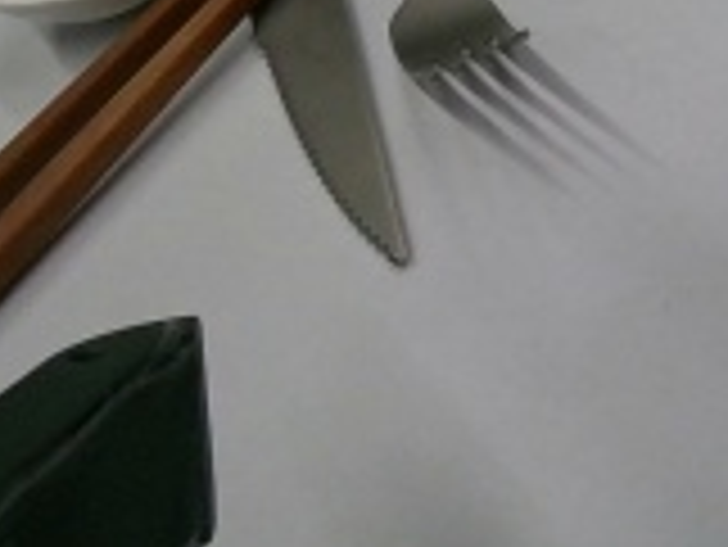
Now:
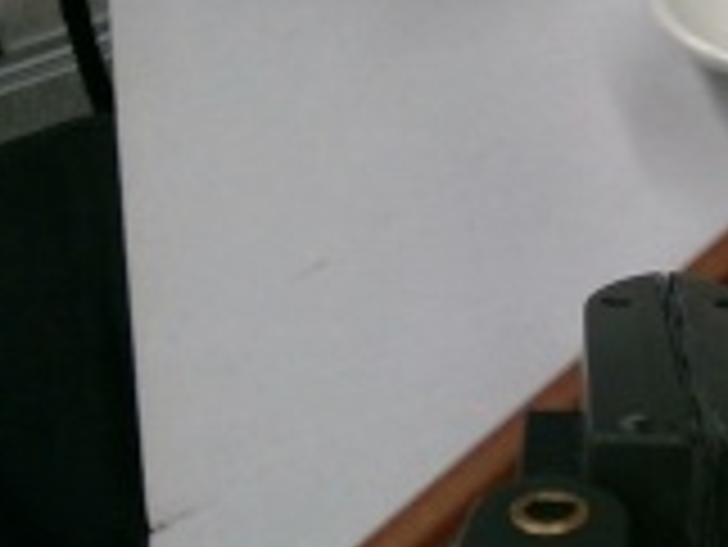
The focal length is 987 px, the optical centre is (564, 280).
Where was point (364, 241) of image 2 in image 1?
out of view
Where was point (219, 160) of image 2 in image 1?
out of view
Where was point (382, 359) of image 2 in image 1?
out of view
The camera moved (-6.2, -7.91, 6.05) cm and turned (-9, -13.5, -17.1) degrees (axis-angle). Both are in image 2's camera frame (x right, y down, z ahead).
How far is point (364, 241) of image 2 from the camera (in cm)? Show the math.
Same point in image 1: out of view, so can't triangulate
Estimated depth ≈ 16.3 cm
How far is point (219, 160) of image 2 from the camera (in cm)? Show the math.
Same point in image 1: out of view, so can't triangulate
Estimated depth ≈ 17.7 cm
